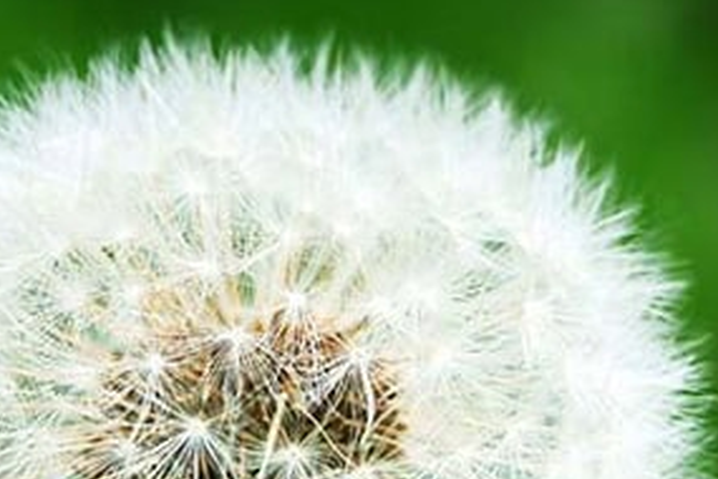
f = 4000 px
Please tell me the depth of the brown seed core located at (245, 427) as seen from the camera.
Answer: 19.6cm
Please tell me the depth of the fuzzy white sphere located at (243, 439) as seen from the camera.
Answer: 19.5cm
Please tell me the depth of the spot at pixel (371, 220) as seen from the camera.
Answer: 20.4cm
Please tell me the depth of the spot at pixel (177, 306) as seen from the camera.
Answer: 20.2cm
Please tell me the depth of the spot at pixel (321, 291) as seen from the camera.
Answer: 20.3cm
